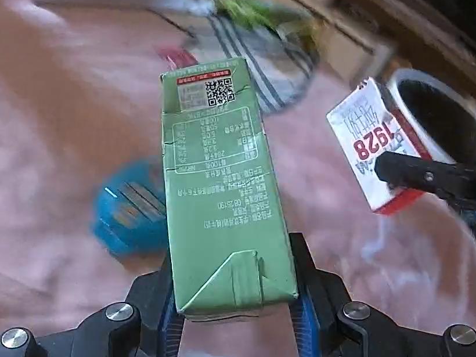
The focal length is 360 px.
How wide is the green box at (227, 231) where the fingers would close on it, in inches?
1.2 inches
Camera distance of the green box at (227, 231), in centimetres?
9.5 centimetres
